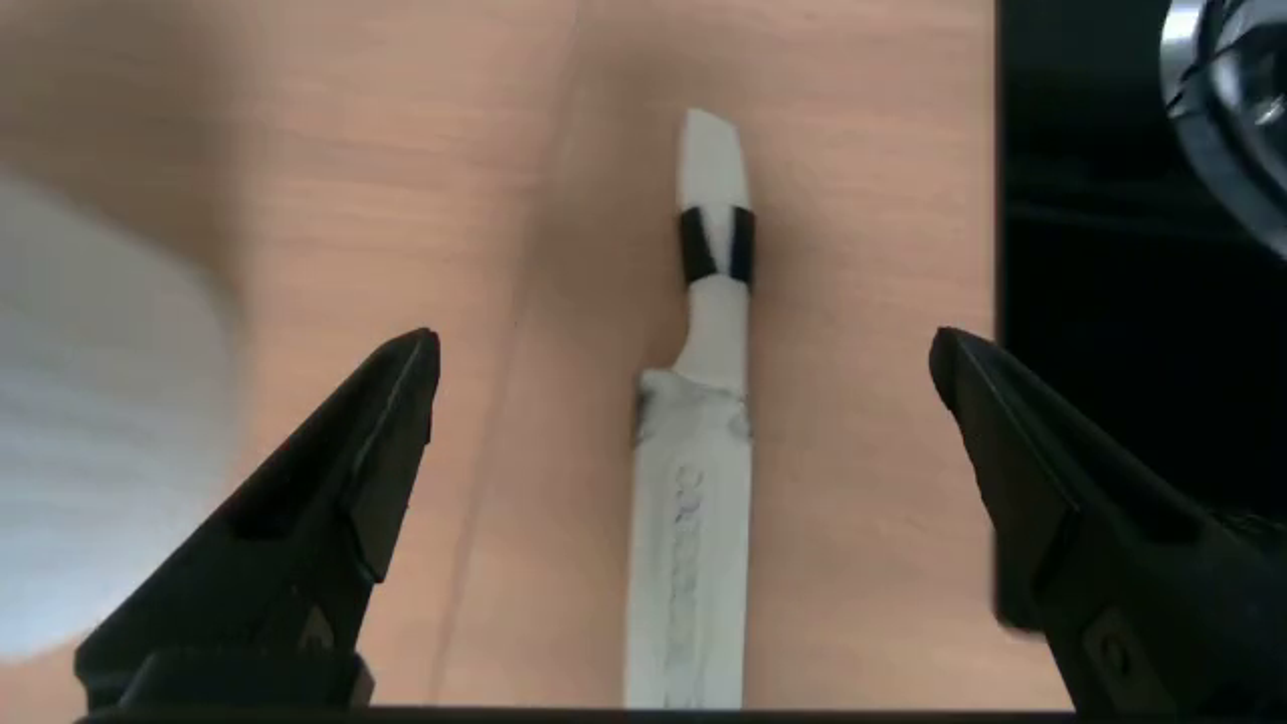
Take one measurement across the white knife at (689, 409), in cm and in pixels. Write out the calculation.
True size ≈ 4.0 cm
Edge pixels: (639, 408), (746, 412)
Size in pixels = √((746 − 639)² + (412 − 408)²) = 107 px
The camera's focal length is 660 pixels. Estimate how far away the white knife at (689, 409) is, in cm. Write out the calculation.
Depth = focal length × true size / size in pixels = 660 × 4.0 / 107 = 24.7 cm
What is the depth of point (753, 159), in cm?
28.6
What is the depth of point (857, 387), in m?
0.253
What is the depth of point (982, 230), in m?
0.271
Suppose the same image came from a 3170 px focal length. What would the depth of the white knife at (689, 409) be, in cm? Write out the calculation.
Depth = focal length × true size / size in pixels = 3170 × 4.0 / 107 = 118.5 cm
